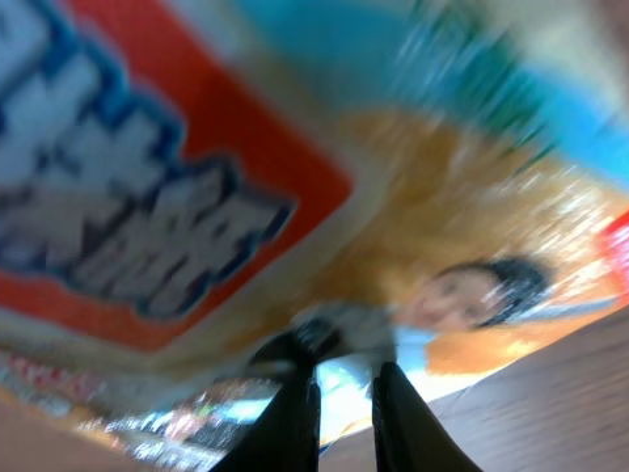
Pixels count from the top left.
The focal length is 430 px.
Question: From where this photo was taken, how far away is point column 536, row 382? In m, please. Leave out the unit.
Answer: 0.121

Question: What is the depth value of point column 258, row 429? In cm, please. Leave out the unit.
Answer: 6.5

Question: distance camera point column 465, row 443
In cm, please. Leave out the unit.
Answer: 13.3

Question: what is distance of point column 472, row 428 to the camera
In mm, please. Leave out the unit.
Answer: 128

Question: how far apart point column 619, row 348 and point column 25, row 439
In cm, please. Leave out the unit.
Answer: 16.3

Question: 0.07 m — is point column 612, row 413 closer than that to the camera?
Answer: Nope.

